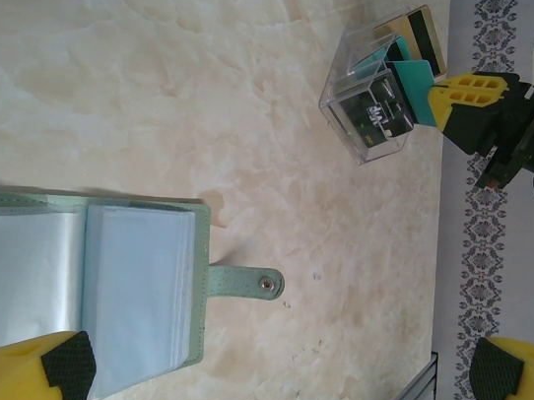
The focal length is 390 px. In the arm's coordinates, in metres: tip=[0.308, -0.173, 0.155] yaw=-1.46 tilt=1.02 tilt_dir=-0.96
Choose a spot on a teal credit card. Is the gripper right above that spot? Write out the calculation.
Teal credit card: pixel (413, 83)
Where the gripper would land: (35, 283)
Error right in the picture ≈ 0.301 m
Error up in the picture ≈ 0.150 m
Picture right, in the arm's axes = (cos(yaw), sin(yaw)) = (cos(-1.46), sin(-1.46)) = (0.111, -0.994)
Picture up, in the arm's axes = (-sin(yaw), cos(yaw)) = (0.994, 0.111)
Move = error right × picture right + error up × picture up = 0.301 × (0.111, -0.994) + 0.150 × (0.994, 0.111) = (0.183, -0.283) m
New position = tip + move = (0.308, -0.173) + (0.183, -0.283) = (0.491, -0.456) m
Length of the move = √(0.183² + (-0.283)²) = 0.337 m
Lined up (within 0.02 m)? 0.337 ≥ 0.02, so no
